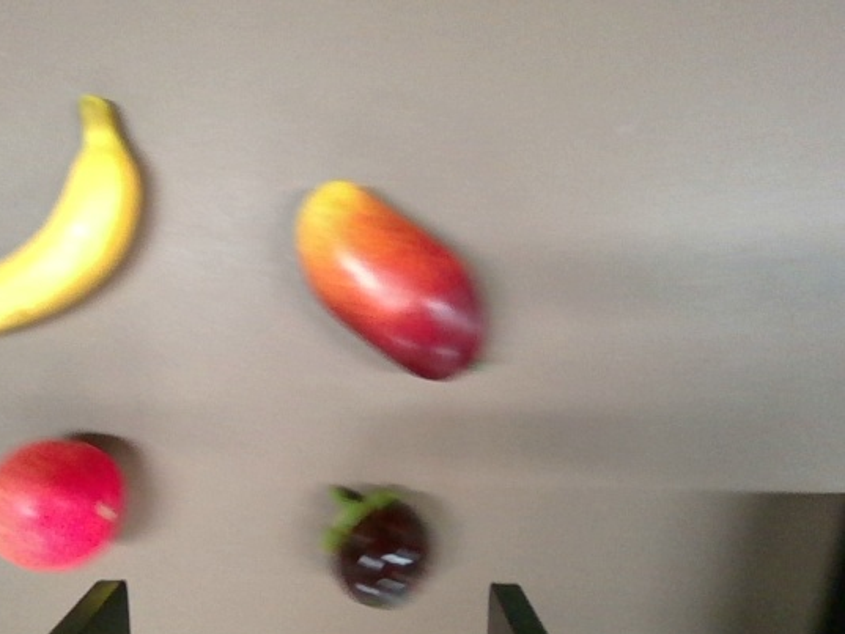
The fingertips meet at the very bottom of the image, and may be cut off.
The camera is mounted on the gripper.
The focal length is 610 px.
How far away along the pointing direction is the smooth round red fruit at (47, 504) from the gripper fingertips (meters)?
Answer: 0.165
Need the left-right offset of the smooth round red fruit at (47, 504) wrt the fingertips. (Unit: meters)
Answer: 0.153 to the left
